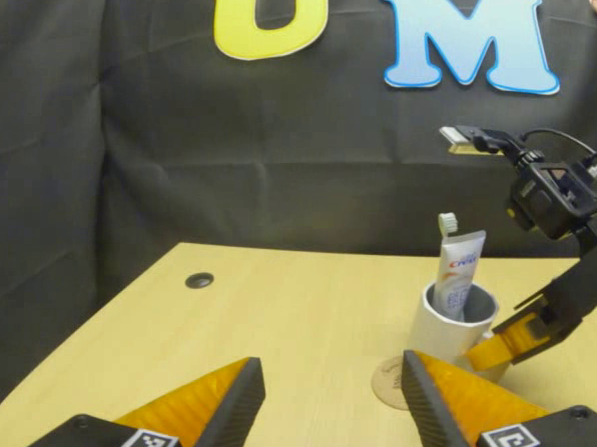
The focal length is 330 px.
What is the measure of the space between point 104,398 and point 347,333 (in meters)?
0.386

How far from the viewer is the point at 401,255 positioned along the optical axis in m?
0.746

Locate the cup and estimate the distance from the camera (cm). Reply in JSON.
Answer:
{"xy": [451, 327], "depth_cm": 28.9}

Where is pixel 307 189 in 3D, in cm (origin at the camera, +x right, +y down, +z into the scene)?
(1.9, -9.0, 74.6)

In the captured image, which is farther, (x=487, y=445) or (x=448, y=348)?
(x=448, y=348)

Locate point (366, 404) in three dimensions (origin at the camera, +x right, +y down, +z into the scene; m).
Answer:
(0.074, 0.242, 0.316)

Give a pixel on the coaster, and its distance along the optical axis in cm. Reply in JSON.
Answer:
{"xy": [389, 382], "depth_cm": 34.5}

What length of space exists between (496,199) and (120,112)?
1043 mm

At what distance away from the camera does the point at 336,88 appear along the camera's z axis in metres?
0.643

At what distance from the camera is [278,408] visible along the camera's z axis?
321mm

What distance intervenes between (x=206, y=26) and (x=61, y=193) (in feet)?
2.164

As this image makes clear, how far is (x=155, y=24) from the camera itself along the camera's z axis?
0.673 meters

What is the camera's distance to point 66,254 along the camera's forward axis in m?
0.798

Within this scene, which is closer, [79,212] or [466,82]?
[466,82]

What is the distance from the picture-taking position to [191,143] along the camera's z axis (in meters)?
0.780

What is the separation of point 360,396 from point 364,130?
0.578 metres

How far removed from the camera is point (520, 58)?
49.2cm

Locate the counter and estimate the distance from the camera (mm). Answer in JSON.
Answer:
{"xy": [288, 310], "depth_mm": 525}

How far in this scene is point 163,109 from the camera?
76.4 cm

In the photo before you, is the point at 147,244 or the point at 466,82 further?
the point at 147,244
